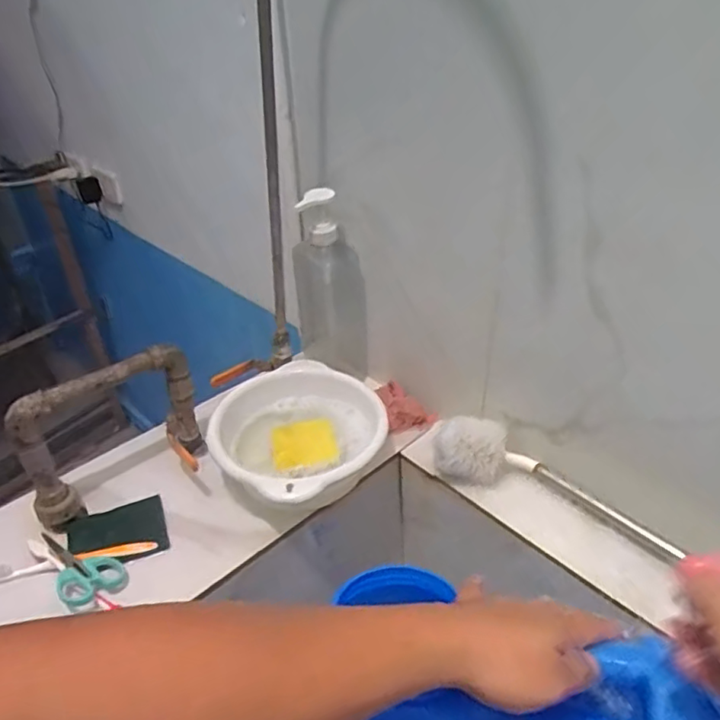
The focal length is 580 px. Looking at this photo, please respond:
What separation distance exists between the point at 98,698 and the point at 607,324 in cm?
49.8

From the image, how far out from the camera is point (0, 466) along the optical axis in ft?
5.745

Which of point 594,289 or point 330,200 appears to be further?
point 330,200

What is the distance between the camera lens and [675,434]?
553 millimetres

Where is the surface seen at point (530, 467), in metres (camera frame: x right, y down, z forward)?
(0.199, 0.125, 0.684)

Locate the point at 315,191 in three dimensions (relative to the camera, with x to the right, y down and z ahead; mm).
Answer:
(-55, -207, 721)

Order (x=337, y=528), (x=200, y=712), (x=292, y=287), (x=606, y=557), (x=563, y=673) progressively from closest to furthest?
(x=200, y=712)
(x=563, y=673)
(x=606, y=557)
(x=337, y=528)
(x=292, y=287)

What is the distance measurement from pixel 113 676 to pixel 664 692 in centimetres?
35.9

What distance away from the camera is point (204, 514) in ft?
2.187

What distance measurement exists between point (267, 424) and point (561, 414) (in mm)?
351

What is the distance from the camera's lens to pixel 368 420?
0.731 m

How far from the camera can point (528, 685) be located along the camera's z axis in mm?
365

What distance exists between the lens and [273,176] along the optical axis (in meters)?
0.640

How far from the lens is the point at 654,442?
1.889ft

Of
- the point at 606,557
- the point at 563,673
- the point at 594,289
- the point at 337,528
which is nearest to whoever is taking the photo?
the point at 563,673

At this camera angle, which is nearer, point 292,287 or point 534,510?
point 534,510

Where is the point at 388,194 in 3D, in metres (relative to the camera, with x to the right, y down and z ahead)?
(0.036, -0.207, 0.735)

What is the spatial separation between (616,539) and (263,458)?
1.327 ft

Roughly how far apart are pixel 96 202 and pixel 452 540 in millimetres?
1196

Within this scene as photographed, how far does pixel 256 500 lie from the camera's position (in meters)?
0.680

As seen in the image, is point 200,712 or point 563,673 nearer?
point 200,712

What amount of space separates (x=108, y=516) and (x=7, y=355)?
127.1 centimetres

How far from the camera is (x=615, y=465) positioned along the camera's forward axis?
2.073 feet
